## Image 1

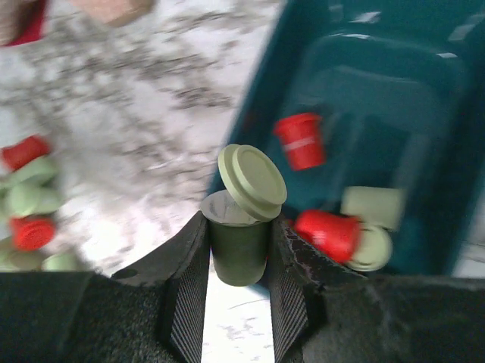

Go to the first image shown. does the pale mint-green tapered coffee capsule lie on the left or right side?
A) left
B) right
A

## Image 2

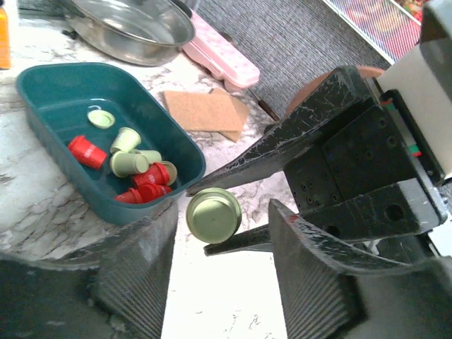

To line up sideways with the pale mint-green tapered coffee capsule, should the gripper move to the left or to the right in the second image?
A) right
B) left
B

